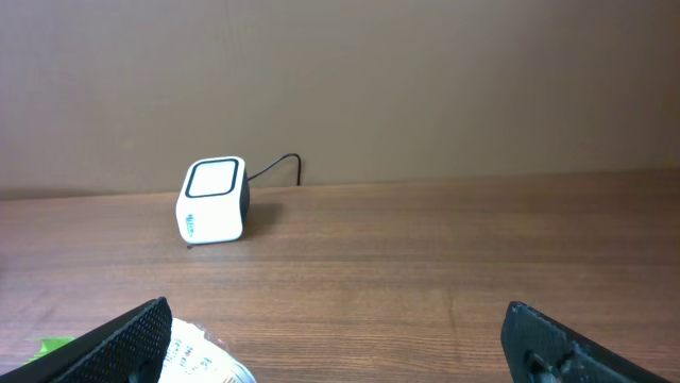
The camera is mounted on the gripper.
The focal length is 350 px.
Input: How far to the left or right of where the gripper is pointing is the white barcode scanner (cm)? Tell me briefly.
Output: Should be 17.1 centimeters to the left.
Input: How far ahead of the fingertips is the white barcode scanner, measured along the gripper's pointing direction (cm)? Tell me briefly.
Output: About 35.1 centimeters.
